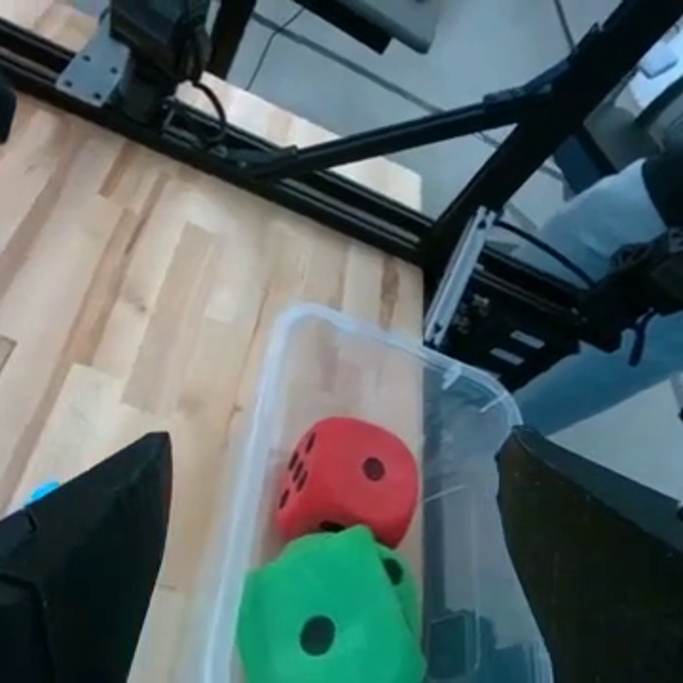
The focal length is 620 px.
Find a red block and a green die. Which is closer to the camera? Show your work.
Red block: at (350, 484), depth ~ 42.9 cm
Green die: at (329, 627), depth ~ 29.3 cm
Compare the depths: 29.3 < 42.9
Closer to the camera: green die
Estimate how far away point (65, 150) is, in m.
0.59
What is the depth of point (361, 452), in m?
0.45
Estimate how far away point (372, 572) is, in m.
0.30
